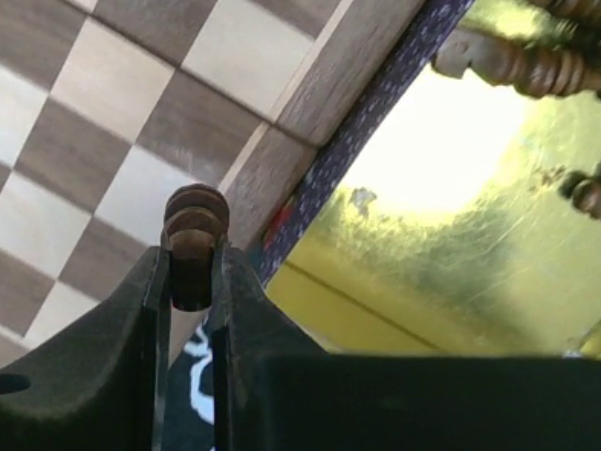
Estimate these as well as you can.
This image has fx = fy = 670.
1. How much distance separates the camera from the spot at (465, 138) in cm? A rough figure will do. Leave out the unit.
23
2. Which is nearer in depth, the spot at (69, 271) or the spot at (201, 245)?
spot at (201, 245)
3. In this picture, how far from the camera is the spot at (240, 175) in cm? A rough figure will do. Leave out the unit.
21
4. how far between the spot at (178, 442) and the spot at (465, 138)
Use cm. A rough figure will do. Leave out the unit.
18
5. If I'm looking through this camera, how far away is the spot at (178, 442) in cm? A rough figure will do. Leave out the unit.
29
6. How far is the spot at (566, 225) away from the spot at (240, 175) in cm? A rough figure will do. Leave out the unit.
12
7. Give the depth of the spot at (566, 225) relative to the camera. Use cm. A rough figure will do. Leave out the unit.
25
